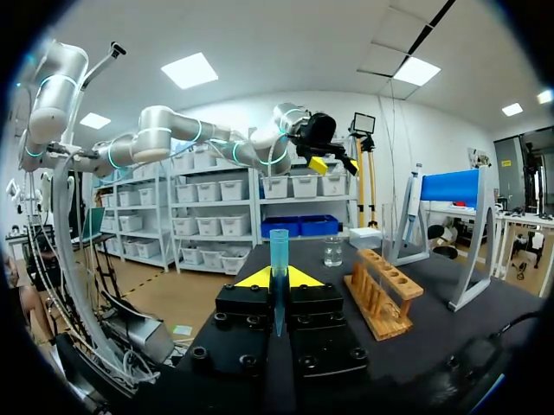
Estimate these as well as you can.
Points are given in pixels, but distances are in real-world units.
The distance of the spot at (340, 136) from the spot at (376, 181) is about 87 cm.
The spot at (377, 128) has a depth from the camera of 243 cm.
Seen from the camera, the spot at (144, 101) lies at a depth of 204 cm.
